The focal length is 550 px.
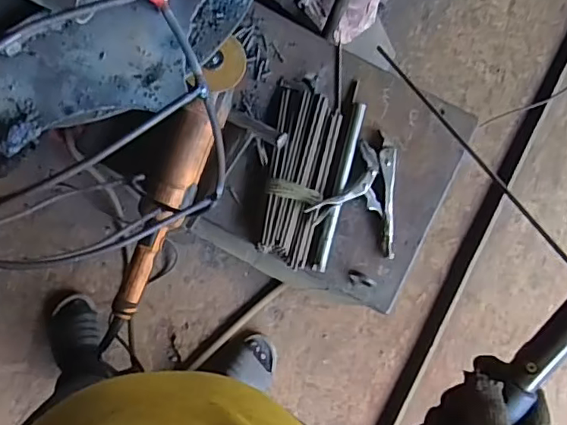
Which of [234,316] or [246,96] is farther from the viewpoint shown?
[234,316]

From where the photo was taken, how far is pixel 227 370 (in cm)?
120.1

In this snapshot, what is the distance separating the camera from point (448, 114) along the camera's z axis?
806mm

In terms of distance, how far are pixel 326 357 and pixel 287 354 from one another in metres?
0.093

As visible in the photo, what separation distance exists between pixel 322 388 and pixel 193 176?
72.3 cm

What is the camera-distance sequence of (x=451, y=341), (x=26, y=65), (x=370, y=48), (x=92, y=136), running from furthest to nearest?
1. (x=451, y=341)
2. (x=370, y=48)
3. (x=92, y=136)
4. (x=26, y=65)

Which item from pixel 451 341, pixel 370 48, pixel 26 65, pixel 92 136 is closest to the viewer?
pixel 26 65

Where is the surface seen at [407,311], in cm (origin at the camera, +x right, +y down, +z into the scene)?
(29.2, 23.4, 130.3)

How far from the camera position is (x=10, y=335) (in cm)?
118.9

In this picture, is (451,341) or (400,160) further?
(451,341)

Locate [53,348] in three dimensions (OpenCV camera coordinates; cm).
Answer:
(-49.1, 29.1, 115.9)

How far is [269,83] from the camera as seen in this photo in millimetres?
794

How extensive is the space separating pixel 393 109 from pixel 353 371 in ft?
2.263

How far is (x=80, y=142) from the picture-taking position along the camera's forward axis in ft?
2.457

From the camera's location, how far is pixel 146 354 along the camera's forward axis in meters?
1.206

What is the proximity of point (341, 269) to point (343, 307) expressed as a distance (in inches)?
21.64

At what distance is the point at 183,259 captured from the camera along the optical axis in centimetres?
125.2

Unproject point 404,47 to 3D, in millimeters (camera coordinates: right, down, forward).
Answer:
(304, -416, 1391)

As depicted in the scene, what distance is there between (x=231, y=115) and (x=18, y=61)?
0.356 meters

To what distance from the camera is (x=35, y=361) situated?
118.6 cm

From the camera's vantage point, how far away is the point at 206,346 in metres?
1.231

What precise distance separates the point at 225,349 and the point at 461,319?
0.571 m

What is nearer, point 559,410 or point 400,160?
point 400,160
